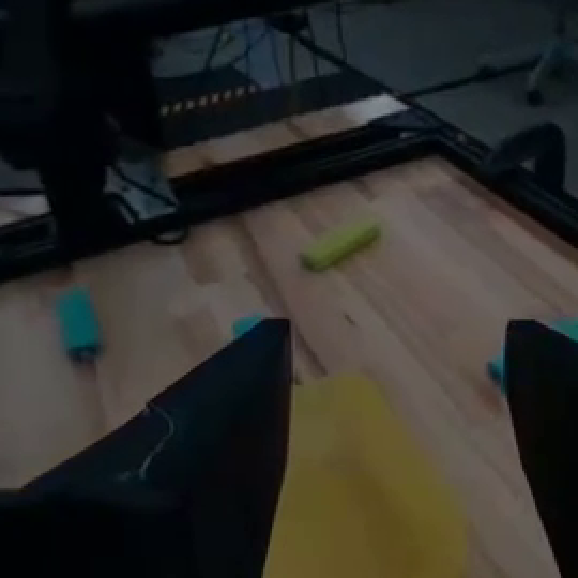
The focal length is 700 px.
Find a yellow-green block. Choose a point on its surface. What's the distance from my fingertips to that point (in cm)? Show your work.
Where the fingertips would meet: pixel (403, 345), depth ~ 10.9 cm
Yellow-green block: pixel (337, 245), depth ~ 59.6 cm
Ahead = object depth - fingertip depth = 59.6 - 10.9 = 48.7 cm
Right of the fingertips ~ -0.9 cm
Down from the fingertips ~ -0.3 cm
Total distance = sqrt(ahead**2 + right**2 + down**2) = sqrt(48.7**2 + (-0.9)**2 + (-0.3)**2) = 48.7 cm
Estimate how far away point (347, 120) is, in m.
0.819
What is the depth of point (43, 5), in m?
0.537
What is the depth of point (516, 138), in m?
0.672
